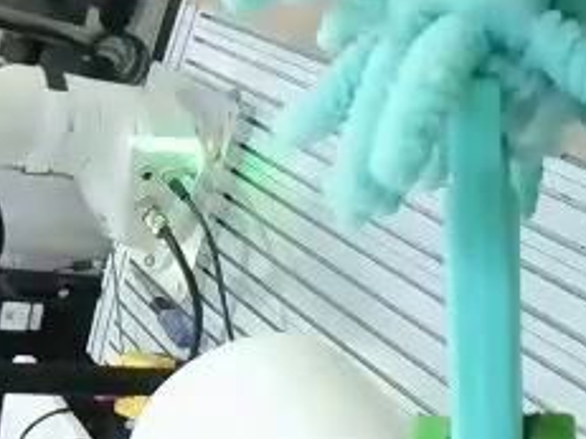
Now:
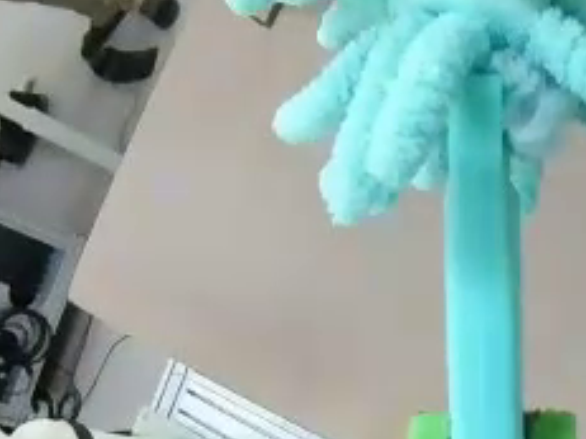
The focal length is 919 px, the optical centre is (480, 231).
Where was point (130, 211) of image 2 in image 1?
out of view
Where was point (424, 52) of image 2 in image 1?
moved
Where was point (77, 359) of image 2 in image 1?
hidden
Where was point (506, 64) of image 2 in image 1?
moved
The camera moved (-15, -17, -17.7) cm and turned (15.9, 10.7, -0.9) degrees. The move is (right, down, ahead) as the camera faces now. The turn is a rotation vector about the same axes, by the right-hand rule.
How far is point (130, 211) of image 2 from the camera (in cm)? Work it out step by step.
Same point in image 1: out of view, so can't triangulate
Estimated depth ≈ 116.8 cm
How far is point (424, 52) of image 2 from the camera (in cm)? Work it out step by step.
Same point in image 1: it moved, so can't triangulate
Estimated depth ≈ 10.3 cm
